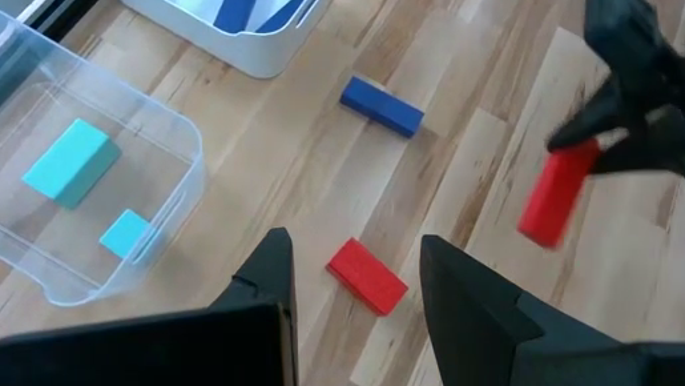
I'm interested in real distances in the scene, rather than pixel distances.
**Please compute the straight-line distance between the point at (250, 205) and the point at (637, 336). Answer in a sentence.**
It comes to 0.364 m.

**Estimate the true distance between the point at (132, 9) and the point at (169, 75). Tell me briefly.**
approx 0.078 m

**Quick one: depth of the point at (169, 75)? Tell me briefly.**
Around 0.390 m.

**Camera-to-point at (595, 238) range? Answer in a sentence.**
Its depth is about 0.401 m.

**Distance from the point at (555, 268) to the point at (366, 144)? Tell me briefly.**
About 0.207 m, straight-line.

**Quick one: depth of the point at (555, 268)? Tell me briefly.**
About 0.389 m from the camera.

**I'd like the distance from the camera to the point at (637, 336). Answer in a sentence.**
The depth is 0.381 m.

